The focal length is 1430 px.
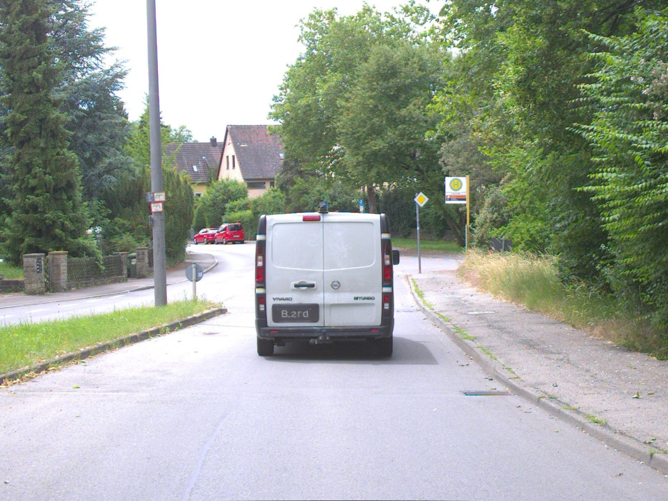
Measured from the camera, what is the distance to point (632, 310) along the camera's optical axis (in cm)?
2122

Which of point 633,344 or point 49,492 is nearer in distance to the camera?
point 49,492

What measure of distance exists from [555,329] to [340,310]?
5.89 m

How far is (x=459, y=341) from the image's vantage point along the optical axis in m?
22.8

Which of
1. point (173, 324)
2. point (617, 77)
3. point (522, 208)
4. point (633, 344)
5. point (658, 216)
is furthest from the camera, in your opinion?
point (522, 208)

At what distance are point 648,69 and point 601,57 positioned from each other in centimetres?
188

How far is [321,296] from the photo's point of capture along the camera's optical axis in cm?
1819

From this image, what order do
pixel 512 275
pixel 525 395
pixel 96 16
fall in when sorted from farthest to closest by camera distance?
pixel 96 16
pixel 512 275
pixel 525 395

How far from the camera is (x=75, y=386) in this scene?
1529cm

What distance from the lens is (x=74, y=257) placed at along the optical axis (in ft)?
164

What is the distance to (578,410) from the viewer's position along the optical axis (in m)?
12.7

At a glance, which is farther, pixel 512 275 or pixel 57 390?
pixel 512 275

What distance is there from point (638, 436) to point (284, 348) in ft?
28.9

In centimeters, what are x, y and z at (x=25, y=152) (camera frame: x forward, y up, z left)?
(6476, 440, 1394)

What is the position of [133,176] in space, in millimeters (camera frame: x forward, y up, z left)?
(70693, 3609, 9910)

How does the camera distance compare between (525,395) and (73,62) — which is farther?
(73,62)

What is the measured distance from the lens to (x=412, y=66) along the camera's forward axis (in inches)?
3094

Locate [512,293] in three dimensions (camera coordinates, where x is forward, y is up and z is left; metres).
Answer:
(33.29, -1.00, -4.16)

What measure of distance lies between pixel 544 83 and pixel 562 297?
8645mm

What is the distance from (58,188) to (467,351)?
34.2 m

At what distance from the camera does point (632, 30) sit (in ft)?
62.0

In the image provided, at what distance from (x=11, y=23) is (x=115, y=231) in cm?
1065

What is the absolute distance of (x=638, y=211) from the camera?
16.6 meters
